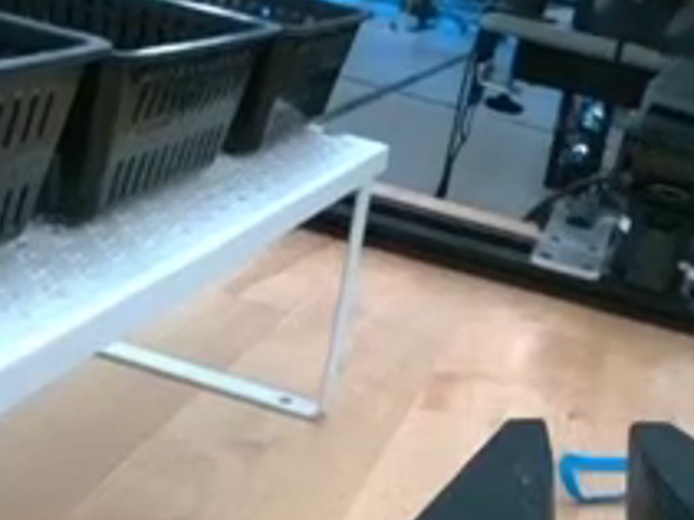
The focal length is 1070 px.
Less than 1000 millimetres from the camera: is that where pixel (666, 241) is?
Yes
Less than 230 millimetres from the camera: is that where pixel (320, 97) is?
No
Less than 300 millimetres from the camera: is that where pixel (179, 495) is?
No
Less than 700 millimetres from the camera: is that where pixel (304, 146) is?
Yes
Less than 900 millimetres from the camera: is that where pixel (501, 143) is?
No
Less than 100 millimetres from the camera: is that where pixel (57, 97) is?
No
